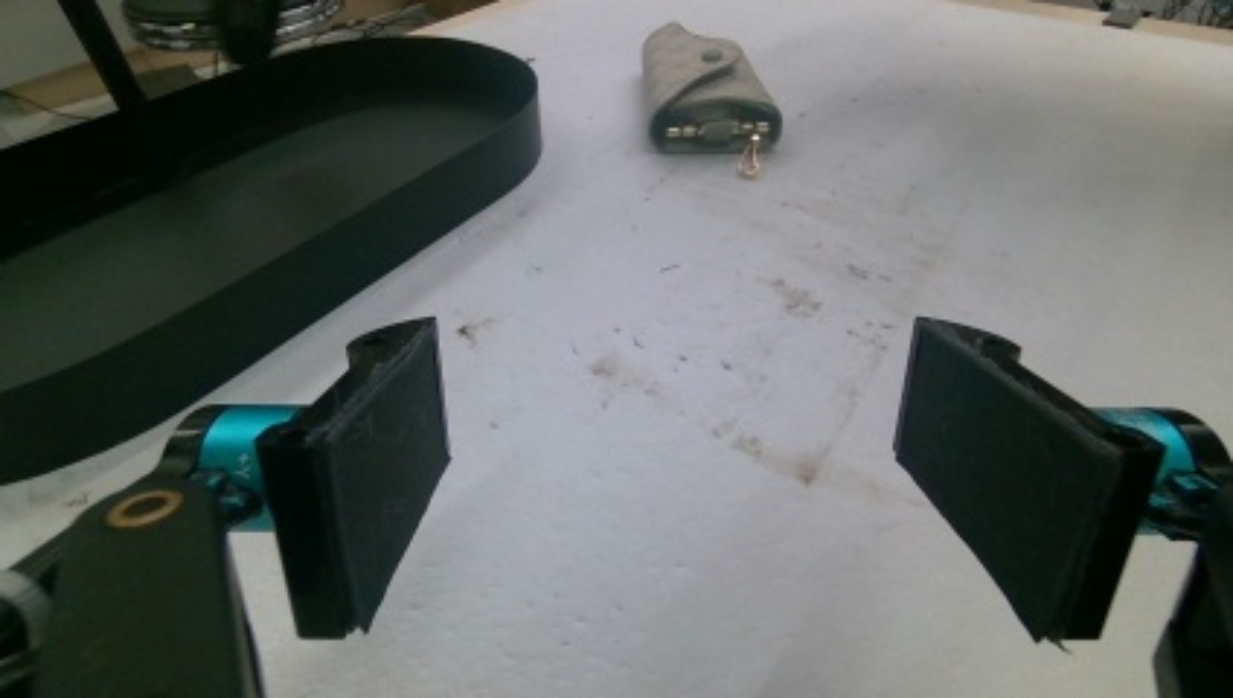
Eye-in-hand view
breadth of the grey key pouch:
5.6 cm
